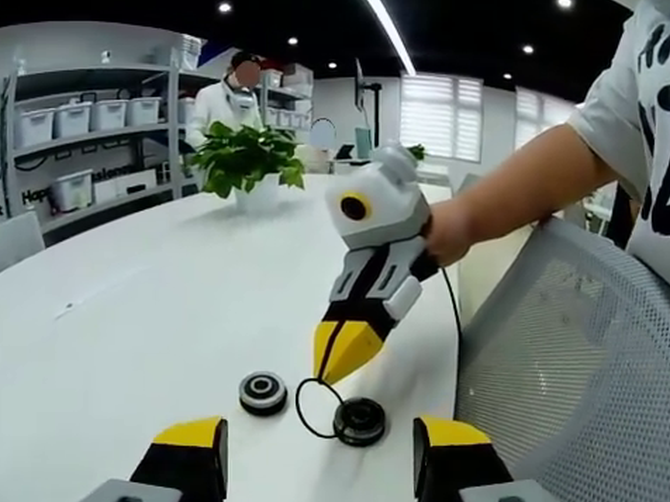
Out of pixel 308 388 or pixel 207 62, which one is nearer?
pixel 308 388

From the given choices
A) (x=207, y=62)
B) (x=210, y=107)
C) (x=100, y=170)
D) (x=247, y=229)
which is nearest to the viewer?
(x=247, y=229)

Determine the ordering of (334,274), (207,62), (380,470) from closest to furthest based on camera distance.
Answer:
(380,470), (334,274), (207,62)

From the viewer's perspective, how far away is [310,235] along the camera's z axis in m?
0.71

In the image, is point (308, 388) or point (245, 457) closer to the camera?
point (245, 457)

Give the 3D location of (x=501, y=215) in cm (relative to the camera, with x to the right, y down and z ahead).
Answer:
(18.0, -4.3, 28.8)

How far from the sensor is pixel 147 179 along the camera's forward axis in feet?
7.37

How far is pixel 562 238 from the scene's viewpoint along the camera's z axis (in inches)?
9.68

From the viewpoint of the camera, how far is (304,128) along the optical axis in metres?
4.43

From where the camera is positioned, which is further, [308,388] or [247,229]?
[247,229]

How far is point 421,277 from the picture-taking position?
23.3 centimetres

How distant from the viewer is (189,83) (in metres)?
2.43

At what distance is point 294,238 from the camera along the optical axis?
69.0cm

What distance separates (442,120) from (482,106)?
82.7cm

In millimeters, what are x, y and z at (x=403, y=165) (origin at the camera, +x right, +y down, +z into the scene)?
(54, -70, 229)

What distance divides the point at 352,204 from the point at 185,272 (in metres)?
0.40

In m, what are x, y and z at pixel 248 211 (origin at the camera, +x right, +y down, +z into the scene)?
(-0.275, -0.129, 0.923)

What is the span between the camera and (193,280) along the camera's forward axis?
18.65 inches

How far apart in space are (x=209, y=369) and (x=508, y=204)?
0.36 m

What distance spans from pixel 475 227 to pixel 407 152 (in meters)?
0.12

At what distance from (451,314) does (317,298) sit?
19.4 cm

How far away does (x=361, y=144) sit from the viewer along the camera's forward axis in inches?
83.57

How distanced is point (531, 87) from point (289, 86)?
4272 mm
